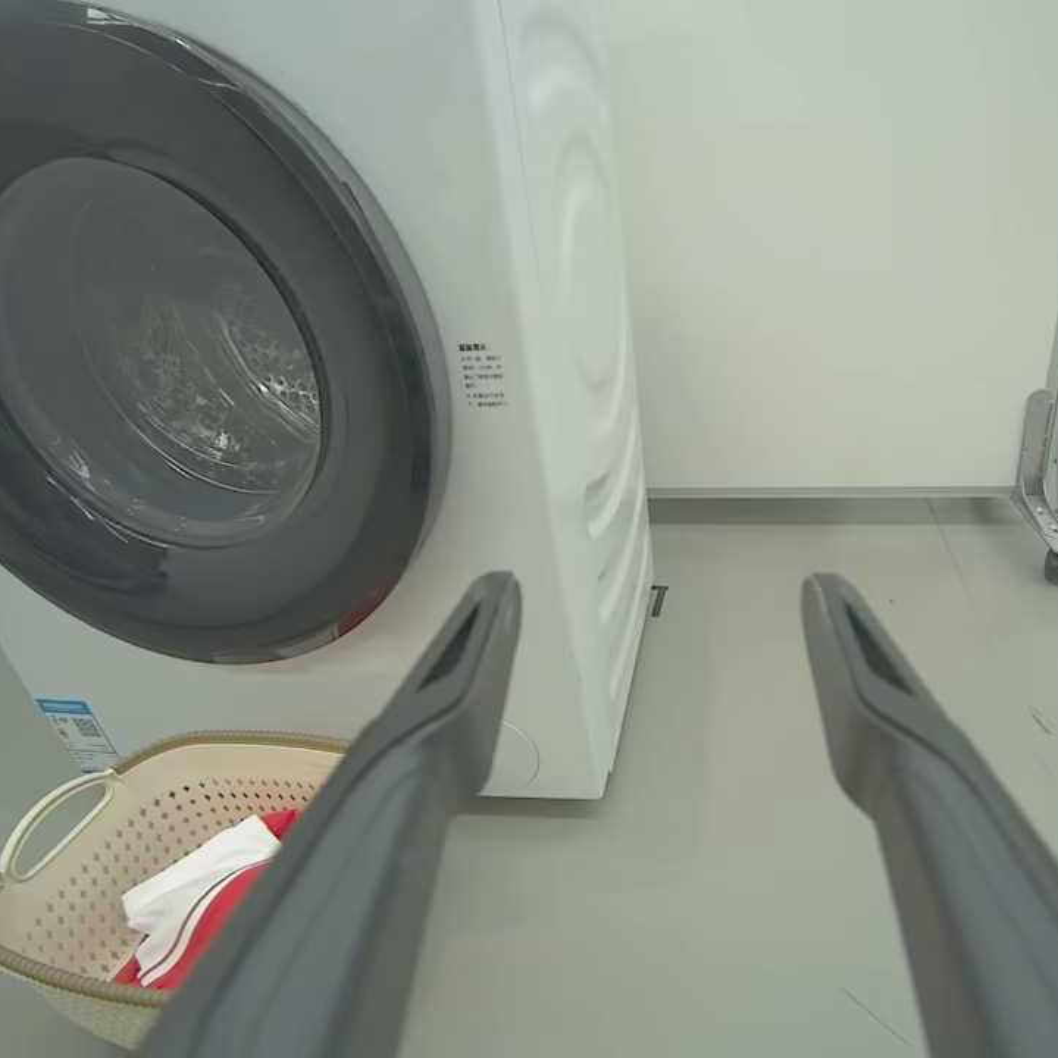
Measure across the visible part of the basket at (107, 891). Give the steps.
Physical span ≈ 23.9 cm
Edges: (38, 989), (222, 732)
Apparent span = √((222 − 38)² + (989 − 732)²) = 316 px
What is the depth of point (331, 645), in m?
0.657
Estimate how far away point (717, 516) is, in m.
1.360
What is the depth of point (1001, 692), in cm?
84.2
